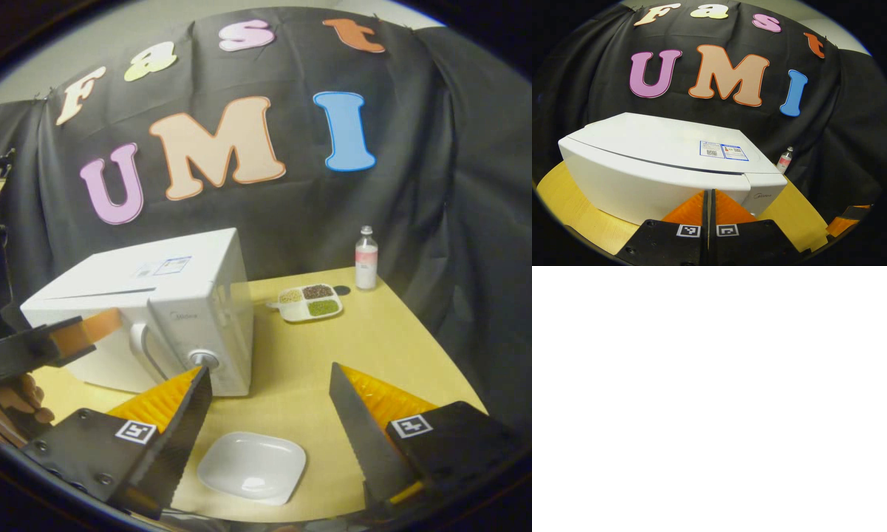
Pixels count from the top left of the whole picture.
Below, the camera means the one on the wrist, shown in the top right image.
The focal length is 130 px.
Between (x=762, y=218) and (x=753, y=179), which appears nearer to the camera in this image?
(x=753, y=179)

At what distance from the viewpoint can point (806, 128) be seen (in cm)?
56.6

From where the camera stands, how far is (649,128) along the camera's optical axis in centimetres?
25.2

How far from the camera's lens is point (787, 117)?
0.562m

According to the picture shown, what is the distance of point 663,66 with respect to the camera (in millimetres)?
507

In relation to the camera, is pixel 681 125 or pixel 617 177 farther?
pixel 681 125

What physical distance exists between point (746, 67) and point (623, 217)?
2.344 ft

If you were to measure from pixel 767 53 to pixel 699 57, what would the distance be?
34.6 centimetres

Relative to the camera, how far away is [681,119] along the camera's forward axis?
1.936 ft

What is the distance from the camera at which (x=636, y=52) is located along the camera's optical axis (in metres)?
0.485

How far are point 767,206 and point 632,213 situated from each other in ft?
0.773

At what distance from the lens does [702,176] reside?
0.461 feet

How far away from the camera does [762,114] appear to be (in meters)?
0.562

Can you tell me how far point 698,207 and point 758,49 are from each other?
0.702 meters

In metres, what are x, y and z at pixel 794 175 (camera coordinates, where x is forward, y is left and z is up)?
(0.682, -0.581, -0.318)

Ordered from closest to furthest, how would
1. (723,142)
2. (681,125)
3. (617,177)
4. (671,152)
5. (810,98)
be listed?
(617,177)
(671,152)
(723,142)
(681,125)
(810,98)

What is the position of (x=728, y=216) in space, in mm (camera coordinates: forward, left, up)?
(81, -16, -77)
